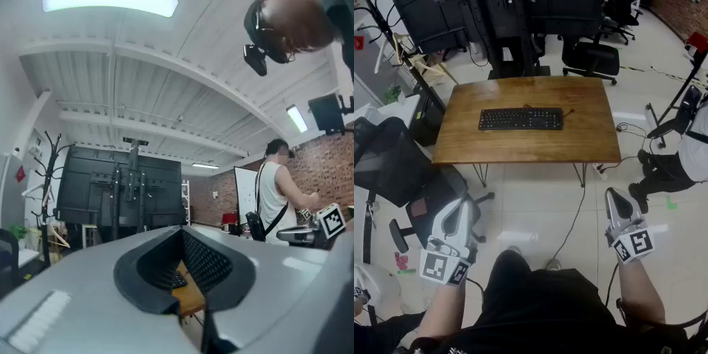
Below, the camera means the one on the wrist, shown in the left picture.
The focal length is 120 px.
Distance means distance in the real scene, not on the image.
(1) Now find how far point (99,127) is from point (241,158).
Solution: 4.73 m
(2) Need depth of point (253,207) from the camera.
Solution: 1.61 m
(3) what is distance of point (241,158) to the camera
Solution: 4.13 m
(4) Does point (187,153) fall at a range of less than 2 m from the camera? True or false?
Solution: false
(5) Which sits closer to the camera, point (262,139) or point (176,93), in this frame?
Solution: point (176,93)
